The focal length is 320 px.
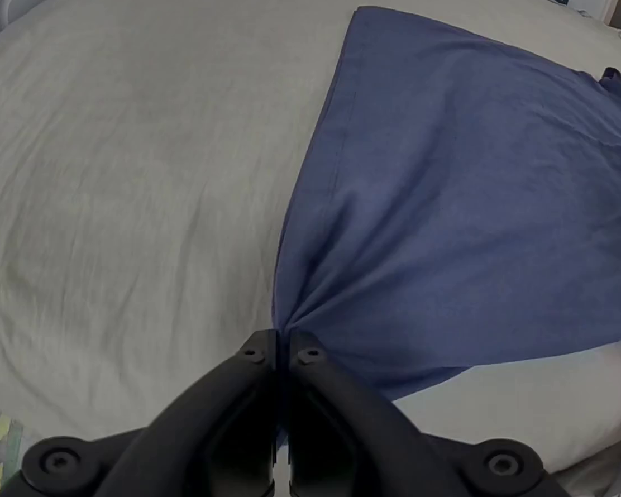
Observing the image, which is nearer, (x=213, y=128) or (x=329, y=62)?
(x=213, y=128)

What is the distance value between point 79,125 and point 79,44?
23.7 cm

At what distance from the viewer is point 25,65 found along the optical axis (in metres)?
0.303

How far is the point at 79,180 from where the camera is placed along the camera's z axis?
214 millimetres

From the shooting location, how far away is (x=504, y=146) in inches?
9.66

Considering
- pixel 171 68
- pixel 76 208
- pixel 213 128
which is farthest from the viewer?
pixel 171 68

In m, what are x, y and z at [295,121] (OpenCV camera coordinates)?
(-0.012, -0.108, 0.255)

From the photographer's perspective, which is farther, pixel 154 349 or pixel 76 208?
pixel 76 208

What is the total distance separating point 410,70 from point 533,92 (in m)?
0.166

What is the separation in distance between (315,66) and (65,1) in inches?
30.73

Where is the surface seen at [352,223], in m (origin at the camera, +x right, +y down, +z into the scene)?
(0.027, -0.015, 0.199)

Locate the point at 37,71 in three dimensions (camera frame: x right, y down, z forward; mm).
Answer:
(-400, -242, 292)

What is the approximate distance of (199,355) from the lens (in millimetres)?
168

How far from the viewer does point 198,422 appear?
2.46 inches

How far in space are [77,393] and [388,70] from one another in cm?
37.8

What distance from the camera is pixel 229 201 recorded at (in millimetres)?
215

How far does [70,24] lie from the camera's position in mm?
370

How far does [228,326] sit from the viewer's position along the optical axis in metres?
0.177

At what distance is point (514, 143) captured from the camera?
24.8 cm

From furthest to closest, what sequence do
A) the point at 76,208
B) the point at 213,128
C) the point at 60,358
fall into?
the point at 213,128, the point at 76,208, the point at 60,358

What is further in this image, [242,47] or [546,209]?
[242,47]

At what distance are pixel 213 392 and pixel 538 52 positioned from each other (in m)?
0.622

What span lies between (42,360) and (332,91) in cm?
32.3
